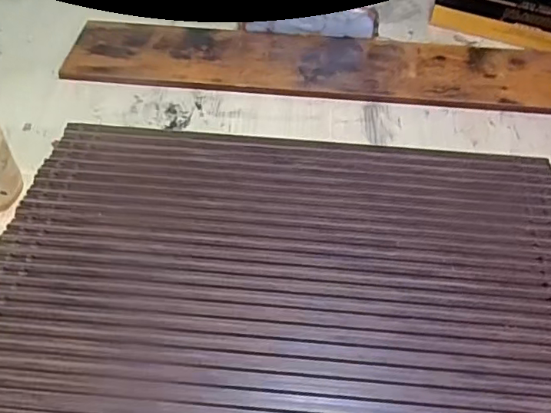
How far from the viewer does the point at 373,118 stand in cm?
69.9

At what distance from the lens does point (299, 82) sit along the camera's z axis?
2.402 feet

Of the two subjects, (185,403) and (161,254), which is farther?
(161,254)

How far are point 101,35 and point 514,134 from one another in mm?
620

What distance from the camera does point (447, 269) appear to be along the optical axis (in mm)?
487

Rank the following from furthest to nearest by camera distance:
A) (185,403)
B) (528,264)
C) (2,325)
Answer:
(528,264) → (2,325) → (185,403)

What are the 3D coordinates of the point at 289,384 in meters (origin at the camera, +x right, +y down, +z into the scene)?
(0.011, 0.143, 0.412)

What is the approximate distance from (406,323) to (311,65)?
44.0cm

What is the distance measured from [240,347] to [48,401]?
0.509 feet

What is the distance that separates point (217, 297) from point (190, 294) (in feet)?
0.078

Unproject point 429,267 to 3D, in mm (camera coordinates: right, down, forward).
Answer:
(148, 59, 490)

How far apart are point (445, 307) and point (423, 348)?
0.158 feet

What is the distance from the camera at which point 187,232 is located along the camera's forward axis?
50.9 centimetres

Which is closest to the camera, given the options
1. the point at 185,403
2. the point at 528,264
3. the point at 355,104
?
the point at 185,403

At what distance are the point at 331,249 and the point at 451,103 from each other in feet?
1.135

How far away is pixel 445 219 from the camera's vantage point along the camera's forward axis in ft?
1.735

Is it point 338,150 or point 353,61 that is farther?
point 353,61

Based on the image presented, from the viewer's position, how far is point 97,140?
0.597 metres

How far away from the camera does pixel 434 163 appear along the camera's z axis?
0.578 meters

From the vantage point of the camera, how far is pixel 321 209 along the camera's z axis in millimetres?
534

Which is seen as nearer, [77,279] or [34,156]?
[77,279]

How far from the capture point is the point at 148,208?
0.529m

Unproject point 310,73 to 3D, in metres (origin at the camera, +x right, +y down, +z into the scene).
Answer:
(0.051, -0.194, 0.745)
